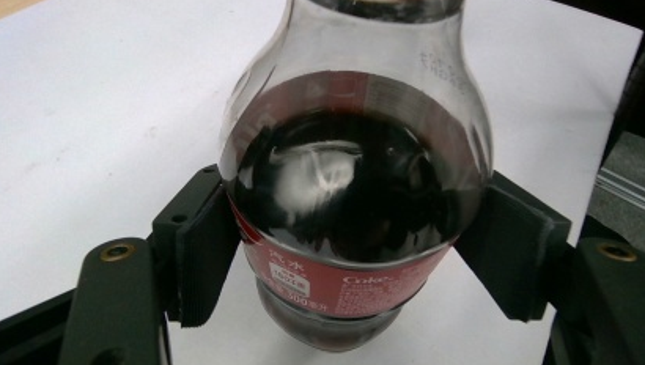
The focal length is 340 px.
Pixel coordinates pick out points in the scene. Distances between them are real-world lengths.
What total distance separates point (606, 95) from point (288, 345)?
12.83 inches

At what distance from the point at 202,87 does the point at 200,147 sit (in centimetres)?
6.2

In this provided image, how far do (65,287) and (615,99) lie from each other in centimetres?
42.0

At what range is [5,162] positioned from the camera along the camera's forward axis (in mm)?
222

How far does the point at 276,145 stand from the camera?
7.1cm

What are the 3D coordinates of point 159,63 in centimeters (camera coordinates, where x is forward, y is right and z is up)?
(28.5, -13.7, 10.0)

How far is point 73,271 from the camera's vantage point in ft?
0.61

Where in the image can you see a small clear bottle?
(356,188)

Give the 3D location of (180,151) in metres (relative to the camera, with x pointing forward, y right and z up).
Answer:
(0.236, -0.099, 0.021)

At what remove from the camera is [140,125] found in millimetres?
247

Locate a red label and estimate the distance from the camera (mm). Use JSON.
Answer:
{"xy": [340, 279], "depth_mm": 75}

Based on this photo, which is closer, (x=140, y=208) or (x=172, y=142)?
(x=140, y=208)

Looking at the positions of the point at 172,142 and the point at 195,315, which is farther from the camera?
the point at 172,142

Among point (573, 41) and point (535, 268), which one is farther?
point (573, 41)

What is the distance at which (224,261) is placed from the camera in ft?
0.30

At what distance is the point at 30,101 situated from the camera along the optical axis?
0.832 feet

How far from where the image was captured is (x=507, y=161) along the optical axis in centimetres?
24.6

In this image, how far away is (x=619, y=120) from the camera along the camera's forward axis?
27.1cm

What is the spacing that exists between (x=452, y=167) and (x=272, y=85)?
0.04 m
